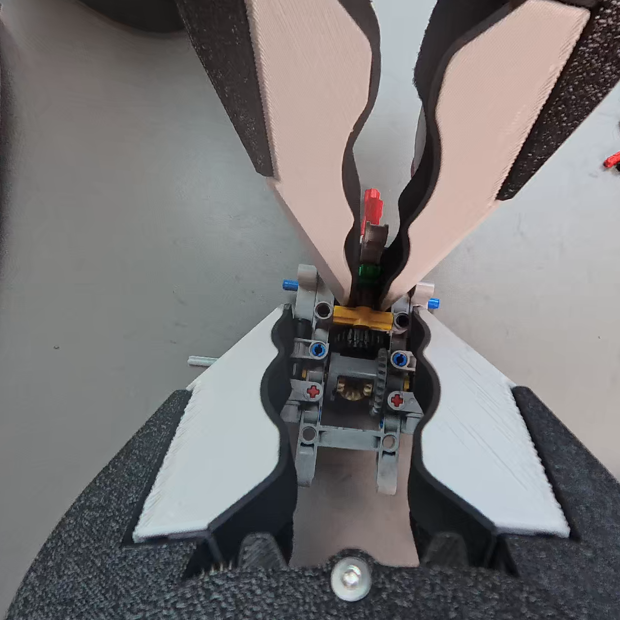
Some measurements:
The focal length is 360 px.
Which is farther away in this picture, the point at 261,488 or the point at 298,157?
the point at 298,157
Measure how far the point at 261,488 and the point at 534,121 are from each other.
9.8 centimeters
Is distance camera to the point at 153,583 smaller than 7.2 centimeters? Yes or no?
yes
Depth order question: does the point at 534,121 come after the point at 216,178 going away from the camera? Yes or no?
no
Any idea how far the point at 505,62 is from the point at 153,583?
11.3 centimeters
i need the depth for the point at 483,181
9.3 centimeters
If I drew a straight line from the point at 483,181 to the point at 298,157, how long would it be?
4.8 centimeters
